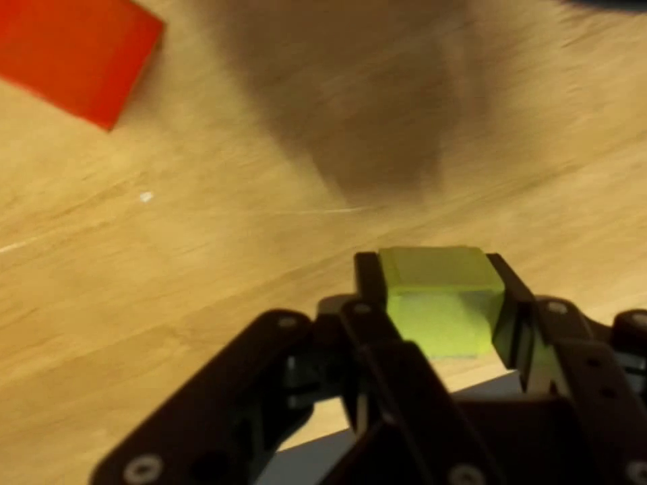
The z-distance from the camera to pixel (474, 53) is 7.1 in.
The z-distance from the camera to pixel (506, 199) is 8.9 in.
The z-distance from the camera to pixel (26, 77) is 5.4 in.
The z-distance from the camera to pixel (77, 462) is 12.9 in.
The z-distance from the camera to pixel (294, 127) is 7.6 in.
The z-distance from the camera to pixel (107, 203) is 8.2 in.
